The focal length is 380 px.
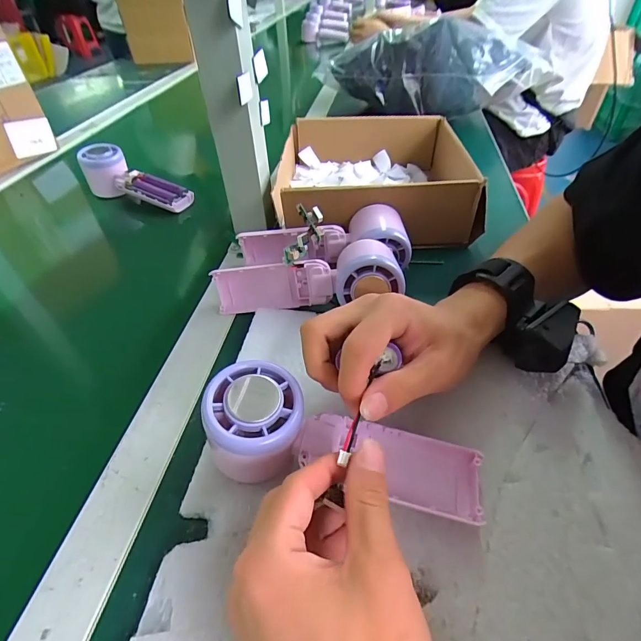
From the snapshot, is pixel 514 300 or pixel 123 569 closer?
pixel 123 569

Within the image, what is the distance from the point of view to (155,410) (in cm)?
28.7

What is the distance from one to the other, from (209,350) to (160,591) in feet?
0.559

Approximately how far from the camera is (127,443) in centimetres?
26.8

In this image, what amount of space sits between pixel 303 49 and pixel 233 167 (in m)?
1.369

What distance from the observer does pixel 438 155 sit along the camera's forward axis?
21.74 inches

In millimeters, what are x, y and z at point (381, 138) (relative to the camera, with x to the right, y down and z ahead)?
(83, -249, 524)

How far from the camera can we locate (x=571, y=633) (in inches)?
7.12

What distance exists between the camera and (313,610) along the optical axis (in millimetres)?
131

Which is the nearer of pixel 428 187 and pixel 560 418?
pixel 560 418

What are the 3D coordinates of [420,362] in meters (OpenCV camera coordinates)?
(0.056, 0.024, 0.215)

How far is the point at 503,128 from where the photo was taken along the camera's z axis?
1186 millimetres

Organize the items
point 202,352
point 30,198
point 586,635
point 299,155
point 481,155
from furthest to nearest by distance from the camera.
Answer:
1. point 481,155
2. point 30,198
3. point 299,155
4. point 202,352
5. point 586,635

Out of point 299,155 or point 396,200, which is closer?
point 396,200

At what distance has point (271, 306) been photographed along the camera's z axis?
358 millimetres

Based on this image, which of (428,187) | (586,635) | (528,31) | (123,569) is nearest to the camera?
(586,635)

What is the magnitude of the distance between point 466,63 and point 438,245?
1.120 feet

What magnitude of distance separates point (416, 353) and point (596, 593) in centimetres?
14.6

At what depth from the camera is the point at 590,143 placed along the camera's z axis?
216.7 centimetres

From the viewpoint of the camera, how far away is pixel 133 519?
0.765ft

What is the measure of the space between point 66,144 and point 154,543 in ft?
2.331

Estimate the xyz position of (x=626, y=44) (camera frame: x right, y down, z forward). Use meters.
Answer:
(1.057, -0.954, 1.323)
